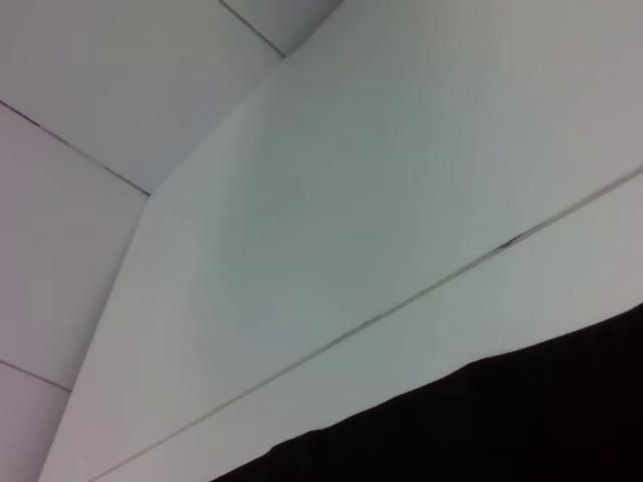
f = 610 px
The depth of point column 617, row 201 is 30.3 cm.
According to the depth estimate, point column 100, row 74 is 95.3 cm from the camera.
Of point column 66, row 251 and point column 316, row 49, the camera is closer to point column 316, row 49.
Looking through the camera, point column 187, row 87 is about 96.1 cm away.
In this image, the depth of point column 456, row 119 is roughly 45.8 cm.
